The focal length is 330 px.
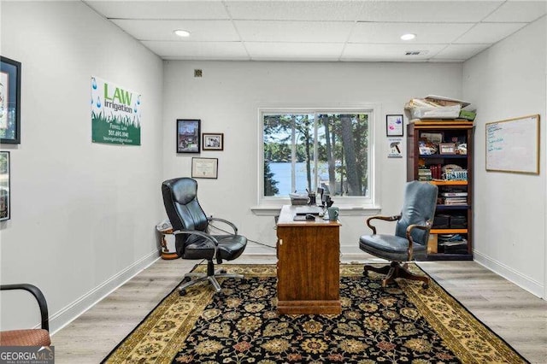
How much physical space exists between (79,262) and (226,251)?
49.0 inches

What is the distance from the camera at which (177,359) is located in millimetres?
2158

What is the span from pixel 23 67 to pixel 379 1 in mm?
2746

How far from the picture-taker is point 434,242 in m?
4.34

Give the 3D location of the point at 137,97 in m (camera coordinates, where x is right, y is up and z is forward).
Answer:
(-1.56, 0.96, 3.78)

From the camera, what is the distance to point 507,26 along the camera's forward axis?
3334mm

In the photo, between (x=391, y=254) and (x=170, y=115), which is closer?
(x=391, y=254)

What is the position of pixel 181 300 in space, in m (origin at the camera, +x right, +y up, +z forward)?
(-0.86, -1.10, 3.08)

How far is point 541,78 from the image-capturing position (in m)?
3.16

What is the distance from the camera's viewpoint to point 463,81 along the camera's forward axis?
4.55 meters

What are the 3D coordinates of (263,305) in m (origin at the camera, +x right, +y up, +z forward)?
(-0.09, -1.10, 2.96)

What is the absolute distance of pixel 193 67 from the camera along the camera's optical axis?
4543 mm

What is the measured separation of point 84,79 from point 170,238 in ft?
7.70

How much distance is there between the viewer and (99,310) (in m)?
2.87

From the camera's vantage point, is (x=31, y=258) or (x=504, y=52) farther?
(x=504, y=52)

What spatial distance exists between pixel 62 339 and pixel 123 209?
1.41 metres

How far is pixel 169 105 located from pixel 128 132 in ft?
3.68

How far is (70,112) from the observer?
2678 millimetres

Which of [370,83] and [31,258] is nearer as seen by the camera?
[31,258]

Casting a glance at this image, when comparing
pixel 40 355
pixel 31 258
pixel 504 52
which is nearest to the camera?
pixel 40 355

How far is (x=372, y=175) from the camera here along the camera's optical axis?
15.4ft

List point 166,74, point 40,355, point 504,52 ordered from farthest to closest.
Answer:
point 166,74 > point 504,52 > point 40,355

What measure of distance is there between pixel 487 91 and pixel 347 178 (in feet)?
6.57
